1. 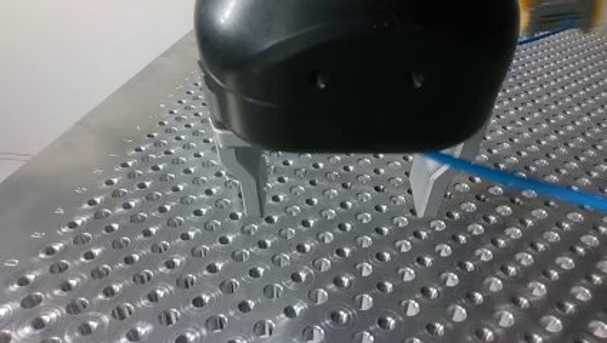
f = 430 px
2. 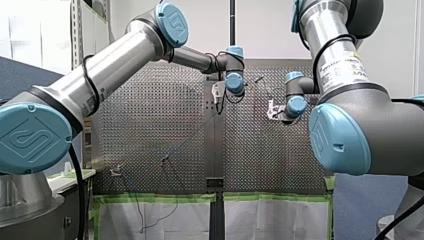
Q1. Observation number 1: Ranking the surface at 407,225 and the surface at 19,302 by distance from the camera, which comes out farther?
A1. the surface at 407,225

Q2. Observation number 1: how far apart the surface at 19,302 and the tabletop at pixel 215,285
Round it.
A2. 0.08 meters

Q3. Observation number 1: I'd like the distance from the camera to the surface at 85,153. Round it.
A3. 0.29 meters

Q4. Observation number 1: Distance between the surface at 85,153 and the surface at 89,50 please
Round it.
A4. 1.12 meters

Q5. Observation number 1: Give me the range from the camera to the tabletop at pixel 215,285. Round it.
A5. 0.20 meters

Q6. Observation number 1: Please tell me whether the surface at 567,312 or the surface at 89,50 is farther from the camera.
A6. the surface at 89,50

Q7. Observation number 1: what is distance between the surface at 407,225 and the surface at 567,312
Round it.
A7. 0.08 meters

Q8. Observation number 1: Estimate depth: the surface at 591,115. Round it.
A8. 0.37 meters

